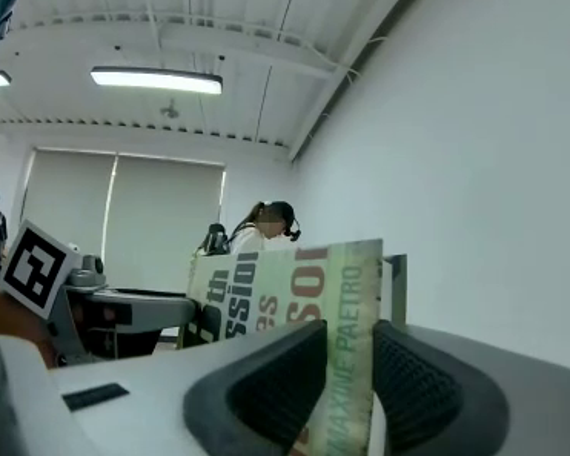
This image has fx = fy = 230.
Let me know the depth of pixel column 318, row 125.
2.47 meters.
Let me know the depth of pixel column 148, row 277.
3.11 meters.
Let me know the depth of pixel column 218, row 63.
1.84 meters.
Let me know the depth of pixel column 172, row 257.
3.20 meters.
